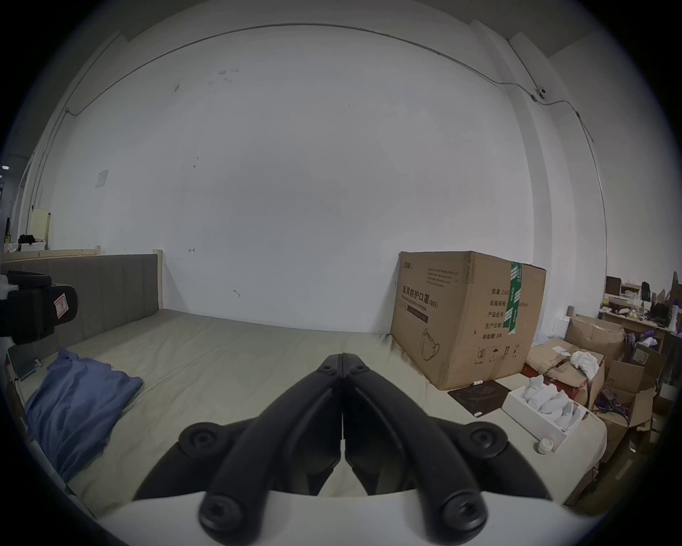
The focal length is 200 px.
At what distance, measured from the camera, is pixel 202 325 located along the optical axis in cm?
89.5

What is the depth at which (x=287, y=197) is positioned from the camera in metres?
1.06

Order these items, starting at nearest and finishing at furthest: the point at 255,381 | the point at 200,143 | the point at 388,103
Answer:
the point at 255,381 → the point at 200,143 → the point at 388,103

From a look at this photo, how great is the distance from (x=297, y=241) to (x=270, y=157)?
543mm

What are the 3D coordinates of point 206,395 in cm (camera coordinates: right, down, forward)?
(-38.3, 34.7, 42.2)

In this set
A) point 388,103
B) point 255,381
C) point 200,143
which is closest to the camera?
point 255,381

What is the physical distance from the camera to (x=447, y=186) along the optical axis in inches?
45.23

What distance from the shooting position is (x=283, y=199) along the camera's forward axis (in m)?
1.06

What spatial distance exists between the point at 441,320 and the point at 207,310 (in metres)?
1.25

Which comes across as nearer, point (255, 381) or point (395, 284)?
point (255, 381)

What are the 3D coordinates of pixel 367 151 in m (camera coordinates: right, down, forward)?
(0.163, -0.743, 1.084)

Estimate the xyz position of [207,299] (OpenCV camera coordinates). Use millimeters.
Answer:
(-805, 156, 1049)

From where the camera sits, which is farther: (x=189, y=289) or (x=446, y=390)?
(x=189, y=289)

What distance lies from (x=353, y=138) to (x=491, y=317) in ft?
3.93

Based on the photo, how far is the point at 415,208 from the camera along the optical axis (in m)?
1.15

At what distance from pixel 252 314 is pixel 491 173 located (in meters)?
1.98

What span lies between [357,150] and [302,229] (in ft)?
1.94

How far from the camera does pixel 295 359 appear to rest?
75.1cm

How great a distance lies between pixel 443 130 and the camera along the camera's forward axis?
3.637 feet

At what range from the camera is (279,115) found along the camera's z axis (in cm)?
99.9

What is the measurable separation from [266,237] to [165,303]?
0.86 meters

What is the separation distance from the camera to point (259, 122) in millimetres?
990

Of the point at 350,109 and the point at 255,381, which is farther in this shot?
the point at 350,109
